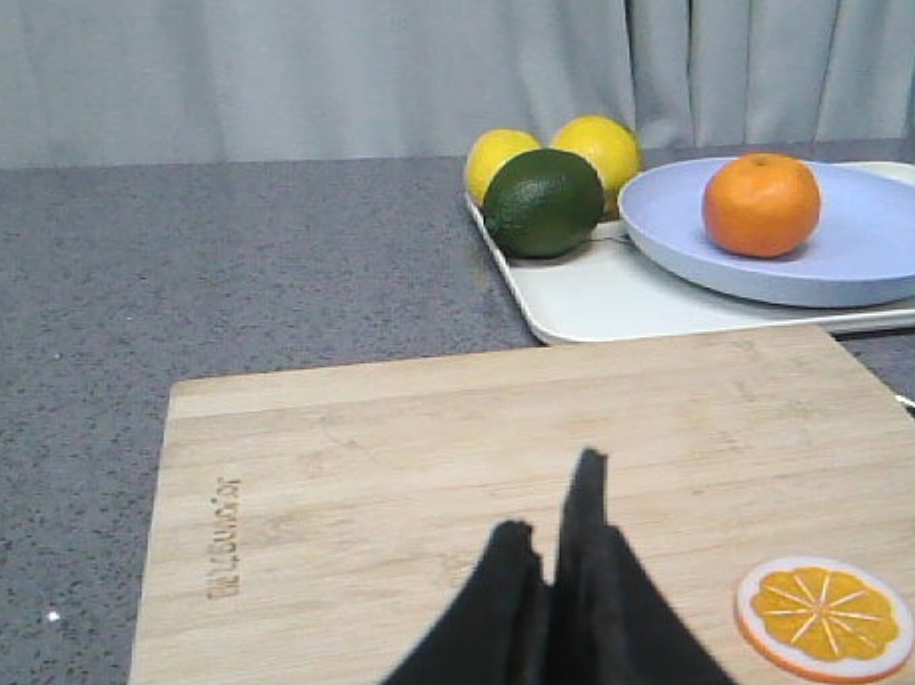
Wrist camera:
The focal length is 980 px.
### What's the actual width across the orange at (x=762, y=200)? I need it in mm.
72 mm

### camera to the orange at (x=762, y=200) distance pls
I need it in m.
0.594 m

